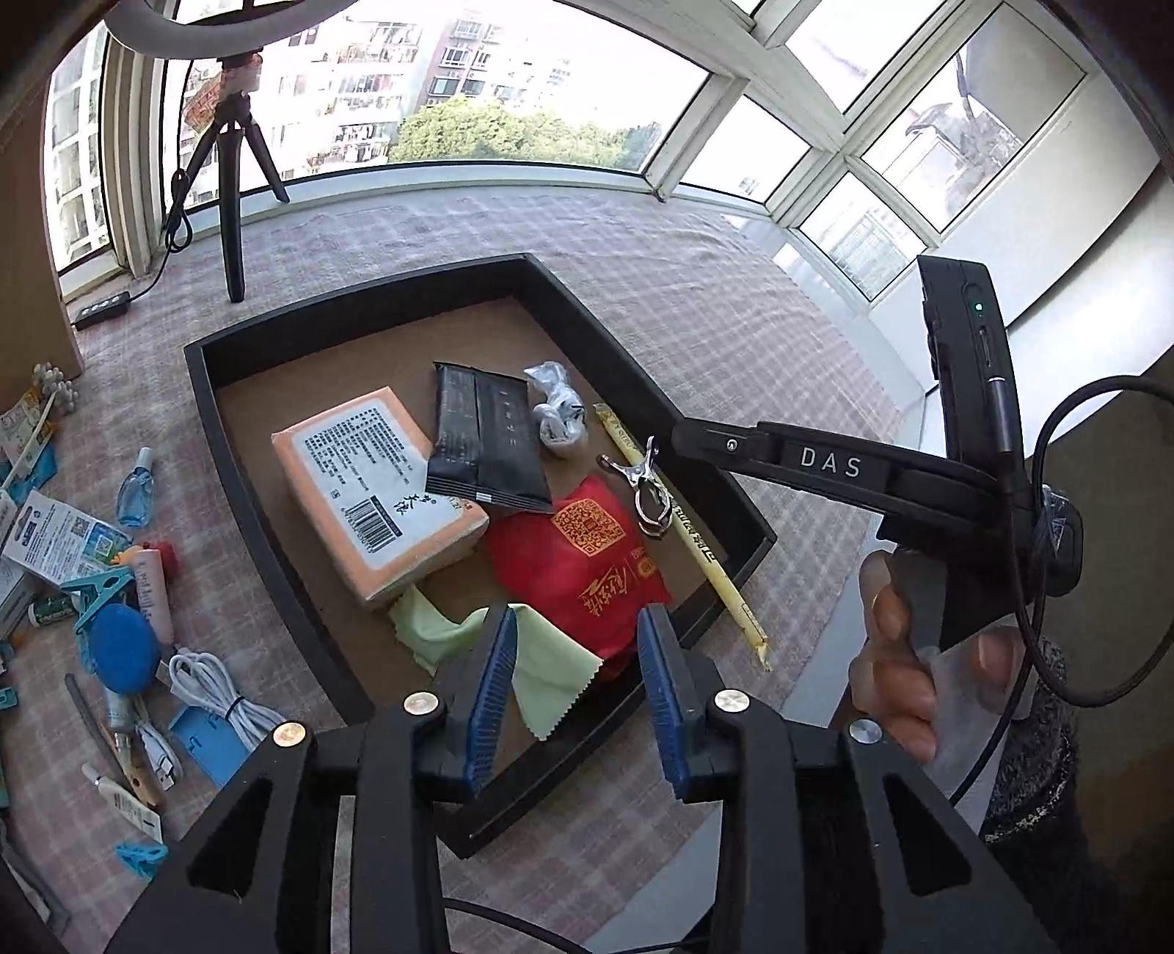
Given the light green cloth seen at column 528, row 660, is the metal clip down or up from it in the picture?
Up.
Someone wants to drag the black tray seen at column 210, row 413 to the black pouch seen at column 484, row 433. Do they drag it right or left in the picture?
Right.
quick one: does the white bag seen at column 558, row 411 move right or left to get to the orange pack?
Left.
